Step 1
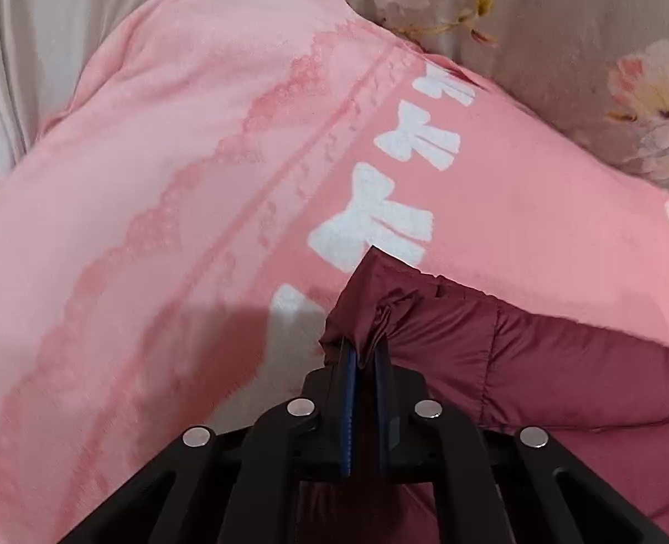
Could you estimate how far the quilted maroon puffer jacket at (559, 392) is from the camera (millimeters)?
Roughly 188 mm
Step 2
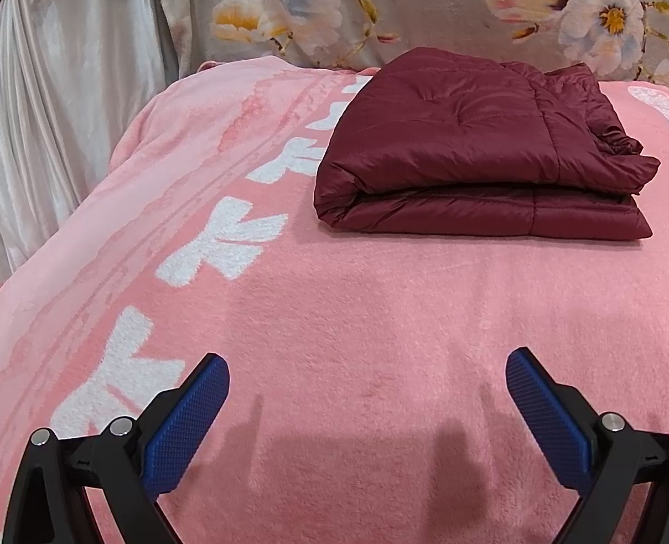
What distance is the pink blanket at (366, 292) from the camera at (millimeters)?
Roughly 197 mm
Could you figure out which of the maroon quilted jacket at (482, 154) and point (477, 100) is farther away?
Point (477, 100)
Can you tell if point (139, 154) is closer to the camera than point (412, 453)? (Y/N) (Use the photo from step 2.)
N
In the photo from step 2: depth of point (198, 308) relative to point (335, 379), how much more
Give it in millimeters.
Roughly 54 mm
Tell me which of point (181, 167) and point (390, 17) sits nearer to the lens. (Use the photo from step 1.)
Point (181, 167)
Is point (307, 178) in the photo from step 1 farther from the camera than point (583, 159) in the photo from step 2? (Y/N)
Y
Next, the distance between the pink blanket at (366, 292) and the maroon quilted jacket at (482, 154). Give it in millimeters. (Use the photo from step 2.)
Roughly 109 mm
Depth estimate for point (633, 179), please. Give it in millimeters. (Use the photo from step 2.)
Roughly 150 mm
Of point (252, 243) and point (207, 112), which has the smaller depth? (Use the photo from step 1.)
Point (252, 243)
